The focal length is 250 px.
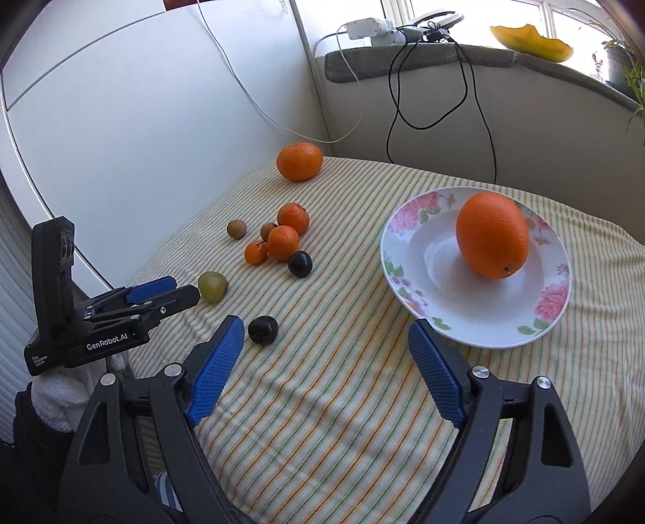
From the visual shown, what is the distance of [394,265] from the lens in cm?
18.6

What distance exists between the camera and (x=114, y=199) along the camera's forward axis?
0.882ft

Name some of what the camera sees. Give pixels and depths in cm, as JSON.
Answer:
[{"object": "dark plum", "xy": [263, 329], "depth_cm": 18.2}]

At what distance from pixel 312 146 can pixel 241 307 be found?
0.865ft

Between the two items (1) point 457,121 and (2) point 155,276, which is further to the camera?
(1) point 457,121

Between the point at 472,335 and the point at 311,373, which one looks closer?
the point at 472,335

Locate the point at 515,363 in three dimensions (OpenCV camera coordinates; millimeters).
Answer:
(137, 78, 125)

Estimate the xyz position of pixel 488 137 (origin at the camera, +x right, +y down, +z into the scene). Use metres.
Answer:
(0.318, -0.227, 0.362)

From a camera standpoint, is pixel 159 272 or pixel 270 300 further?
pixel 159 272

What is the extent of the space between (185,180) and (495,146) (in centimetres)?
57.6

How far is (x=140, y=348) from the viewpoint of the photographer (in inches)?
8.36

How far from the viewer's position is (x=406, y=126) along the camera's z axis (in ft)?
1.502

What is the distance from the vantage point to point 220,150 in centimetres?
39.6

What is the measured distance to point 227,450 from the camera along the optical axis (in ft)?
0.420

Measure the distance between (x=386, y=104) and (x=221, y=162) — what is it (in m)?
0.356

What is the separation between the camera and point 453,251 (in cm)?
20.6

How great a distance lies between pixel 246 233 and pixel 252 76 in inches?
13.04

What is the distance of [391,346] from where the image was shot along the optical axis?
0.166m
